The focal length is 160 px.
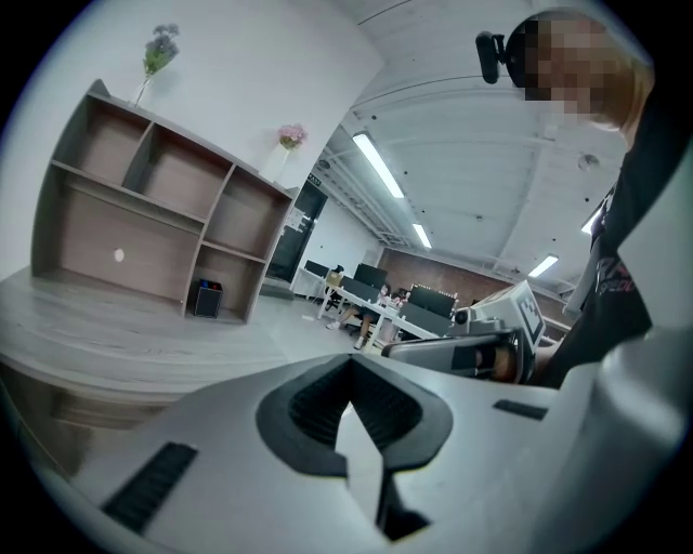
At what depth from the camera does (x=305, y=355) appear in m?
1.724

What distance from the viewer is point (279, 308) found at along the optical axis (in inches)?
107.94

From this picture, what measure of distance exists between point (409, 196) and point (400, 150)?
107.6 centimetres

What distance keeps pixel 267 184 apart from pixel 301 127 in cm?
27.3

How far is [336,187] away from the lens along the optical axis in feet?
11.083

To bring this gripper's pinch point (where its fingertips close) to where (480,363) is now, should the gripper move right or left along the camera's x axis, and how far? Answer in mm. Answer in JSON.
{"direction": "right", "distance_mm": 98}

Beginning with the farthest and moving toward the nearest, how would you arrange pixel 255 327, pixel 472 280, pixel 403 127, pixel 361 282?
1. pixel 472 280
2. pixel 361 282
3. pixel 403 127
4. pixel 255 327

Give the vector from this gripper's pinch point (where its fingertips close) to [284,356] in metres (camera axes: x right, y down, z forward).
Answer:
(-0.223, 0.219, 0.383)

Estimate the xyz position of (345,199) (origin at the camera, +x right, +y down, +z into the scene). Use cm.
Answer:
(-6.1, -180.7, 367.6)

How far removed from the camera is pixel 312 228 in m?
3.668

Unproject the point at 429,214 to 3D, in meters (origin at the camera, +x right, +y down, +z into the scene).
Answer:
(1.678, -1.263, 3.083)

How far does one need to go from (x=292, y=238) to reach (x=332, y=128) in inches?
117.96

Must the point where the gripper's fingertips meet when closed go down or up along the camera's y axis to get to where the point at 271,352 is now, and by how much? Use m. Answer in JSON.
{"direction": "down", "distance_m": 0.201}

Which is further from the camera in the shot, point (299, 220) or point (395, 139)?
point (299, 220)

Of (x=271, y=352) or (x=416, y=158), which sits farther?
(x=416, y=158)

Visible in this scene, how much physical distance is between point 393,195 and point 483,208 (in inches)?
59.54

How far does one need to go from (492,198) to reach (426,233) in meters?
1.558

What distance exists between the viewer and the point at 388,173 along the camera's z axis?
1790 millimetres

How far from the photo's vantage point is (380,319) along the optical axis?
90.14 inches

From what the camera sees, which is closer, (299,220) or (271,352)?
(271,352)

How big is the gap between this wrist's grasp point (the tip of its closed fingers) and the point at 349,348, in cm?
245.1

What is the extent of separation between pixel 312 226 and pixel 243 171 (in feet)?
11.069

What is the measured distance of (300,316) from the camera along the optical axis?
2.834 meters

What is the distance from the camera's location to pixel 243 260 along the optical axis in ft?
2.005

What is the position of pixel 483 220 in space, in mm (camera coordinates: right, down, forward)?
(2400, -985, 2341)

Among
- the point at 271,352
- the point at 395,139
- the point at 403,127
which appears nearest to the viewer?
the point at 271,352

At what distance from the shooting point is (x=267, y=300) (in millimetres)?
2897
